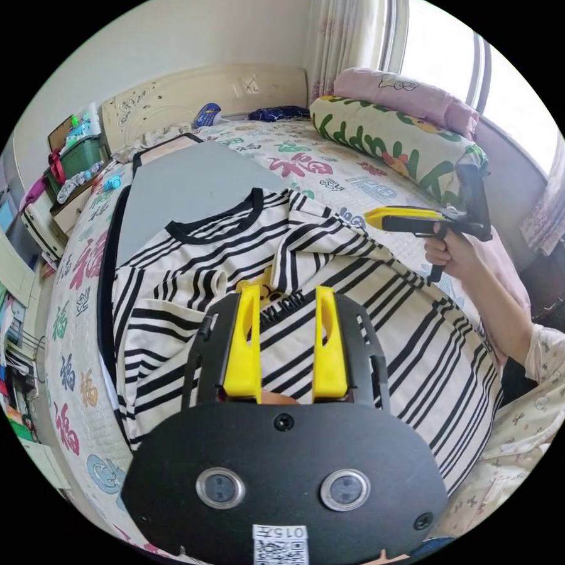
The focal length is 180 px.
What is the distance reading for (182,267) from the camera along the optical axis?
35.1 centimetres

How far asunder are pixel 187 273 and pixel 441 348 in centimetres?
55.0

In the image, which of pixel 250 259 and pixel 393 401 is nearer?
pixel 393 401

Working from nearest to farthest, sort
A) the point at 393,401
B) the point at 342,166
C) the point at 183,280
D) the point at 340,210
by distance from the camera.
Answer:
the point at 393,401 → the point at 183,280 → the point at 340,210 → the point at 342,166

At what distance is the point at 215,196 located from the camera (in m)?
0.515

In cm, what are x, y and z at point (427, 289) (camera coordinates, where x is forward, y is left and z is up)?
(33.1, -34.1, -1.6)

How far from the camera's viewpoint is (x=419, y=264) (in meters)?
0.390

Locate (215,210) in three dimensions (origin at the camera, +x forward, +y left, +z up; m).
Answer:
(0.469, 0.194, 0.208)

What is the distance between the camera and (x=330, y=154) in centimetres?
83.4

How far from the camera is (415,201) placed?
23.98 inches

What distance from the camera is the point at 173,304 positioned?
0.271 m

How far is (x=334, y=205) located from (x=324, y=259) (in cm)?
25.2

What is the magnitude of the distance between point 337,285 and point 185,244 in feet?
1.183

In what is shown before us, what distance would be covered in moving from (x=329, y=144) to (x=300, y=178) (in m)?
0.706

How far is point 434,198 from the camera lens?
27.04 inches

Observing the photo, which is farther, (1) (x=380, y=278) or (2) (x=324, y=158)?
(2) (x=324, y=158)

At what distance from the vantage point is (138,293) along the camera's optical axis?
0.310 meters

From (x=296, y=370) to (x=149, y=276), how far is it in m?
0.360

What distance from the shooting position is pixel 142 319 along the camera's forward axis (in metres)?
0.267

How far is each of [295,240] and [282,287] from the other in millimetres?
121

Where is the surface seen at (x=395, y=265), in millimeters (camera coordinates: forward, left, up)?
(357, -262, 40)

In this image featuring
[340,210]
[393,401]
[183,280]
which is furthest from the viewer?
[340,210]
